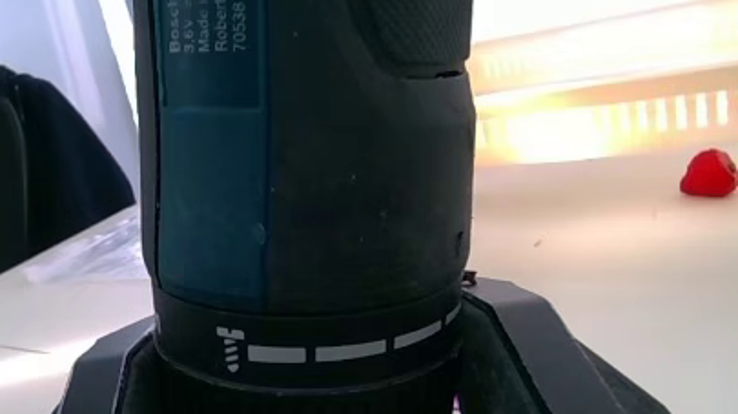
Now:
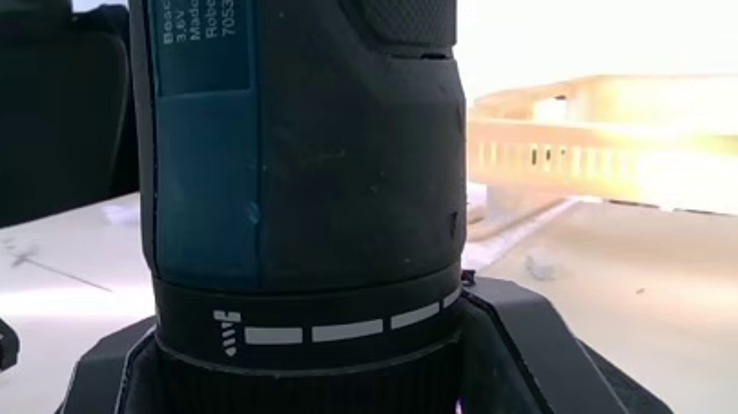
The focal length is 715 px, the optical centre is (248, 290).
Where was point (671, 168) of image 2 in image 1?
[541, 125]
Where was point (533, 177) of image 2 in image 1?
hidden
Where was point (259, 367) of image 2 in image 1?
moved
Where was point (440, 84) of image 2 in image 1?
on the gripper
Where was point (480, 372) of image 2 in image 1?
on the gripper
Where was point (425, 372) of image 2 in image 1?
on the gripper
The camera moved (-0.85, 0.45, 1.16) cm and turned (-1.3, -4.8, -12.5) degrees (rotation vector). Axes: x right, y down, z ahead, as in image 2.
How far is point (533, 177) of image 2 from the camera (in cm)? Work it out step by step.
Same point in image 1: hidden, so can't triangulate
Estimated depth ~ 46.5 cm
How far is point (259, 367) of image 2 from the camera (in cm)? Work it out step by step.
Same point in image 1: it moved, so can't triangulate
Estimated depth ~ 7.6 cm
